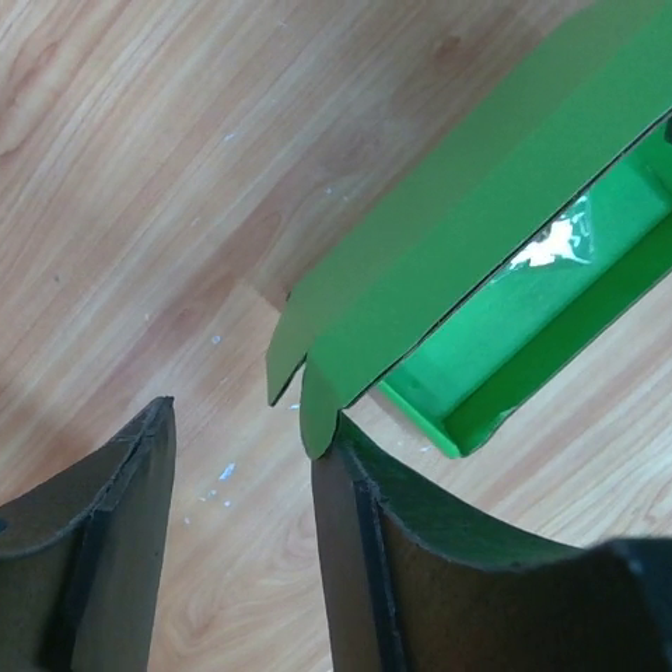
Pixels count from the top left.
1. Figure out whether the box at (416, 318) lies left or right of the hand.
right
